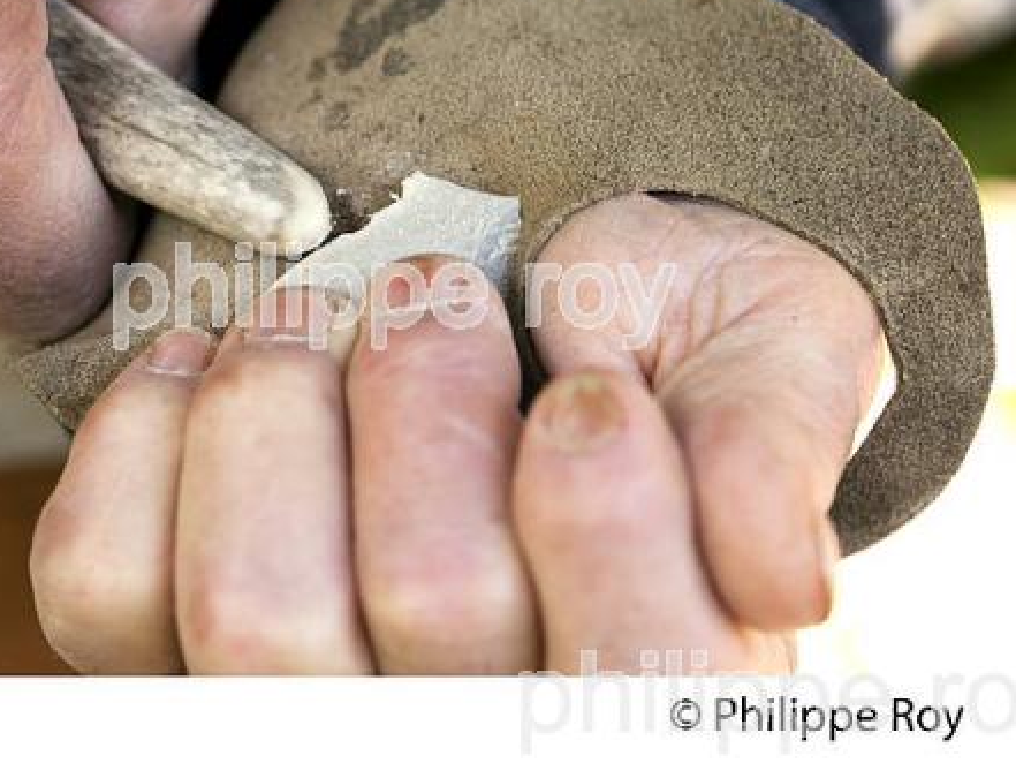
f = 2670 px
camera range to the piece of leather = 32.6 cm
